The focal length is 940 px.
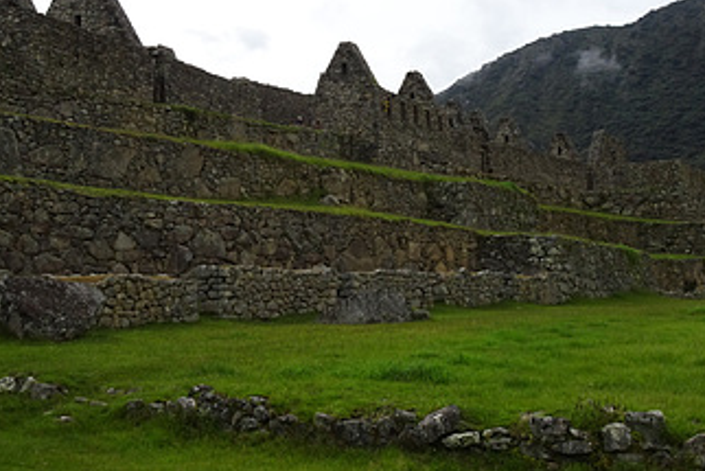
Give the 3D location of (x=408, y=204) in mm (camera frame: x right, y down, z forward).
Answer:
(1598, -902, 27110)

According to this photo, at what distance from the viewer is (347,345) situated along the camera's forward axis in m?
12.9

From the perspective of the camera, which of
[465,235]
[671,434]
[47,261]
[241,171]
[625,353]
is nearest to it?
[671,434]

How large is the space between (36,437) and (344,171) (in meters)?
17.3

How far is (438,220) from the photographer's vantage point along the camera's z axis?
27.7 metres

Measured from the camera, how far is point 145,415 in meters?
8.71

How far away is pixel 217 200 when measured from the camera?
20.0m

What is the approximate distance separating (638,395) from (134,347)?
6587 millimetres

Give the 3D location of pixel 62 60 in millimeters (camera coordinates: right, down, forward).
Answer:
(-6544, -3946, 20744)

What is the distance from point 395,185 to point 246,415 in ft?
61.4

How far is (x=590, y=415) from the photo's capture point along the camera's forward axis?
7.65 metres

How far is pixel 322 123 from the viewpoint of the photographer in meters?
31.1

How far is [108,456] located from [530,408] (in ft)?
11.5

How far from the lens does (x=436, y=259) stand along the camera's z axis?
974 inches

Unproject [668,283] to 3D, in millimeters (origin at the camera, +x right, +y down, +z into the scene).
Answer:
(10443, 1551, 31614)

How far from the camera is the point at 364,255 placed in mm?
22397

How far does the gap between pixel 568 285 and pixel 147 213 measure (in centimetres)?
1298

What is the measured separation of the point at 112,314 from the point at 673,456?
937 cm

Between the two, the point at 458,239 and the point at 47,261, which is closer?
the point at 47,261

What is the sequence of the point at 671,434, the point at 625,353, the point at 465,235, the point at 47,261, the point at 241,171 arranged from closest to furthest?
1. the point at 671,434
2. the point at 625,353
3. the point at 47,261
4. the point at 241,171
5. the point at 465,235

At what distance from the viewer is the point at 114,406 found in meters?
8.85

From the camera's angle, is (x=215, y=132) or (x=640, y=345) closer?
(x=640, y=345)

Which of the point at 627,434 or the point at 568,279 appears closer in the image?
the point at 627,434
